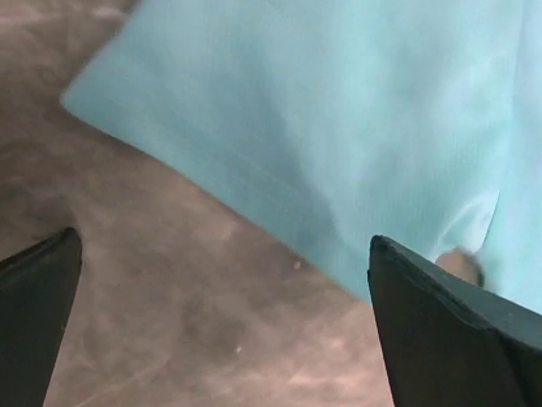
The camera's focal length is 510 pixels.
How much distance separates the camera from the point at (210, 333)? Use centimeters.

19.4

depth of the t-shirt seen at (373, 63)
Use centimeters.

15.3

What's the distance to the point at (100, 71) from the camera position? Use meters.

0.124

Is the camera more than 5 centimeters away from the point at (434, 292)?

Yes.

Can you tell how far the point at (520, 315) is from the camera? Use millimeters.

91

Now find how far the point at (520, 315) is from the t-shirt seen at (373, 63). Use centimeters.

8.8

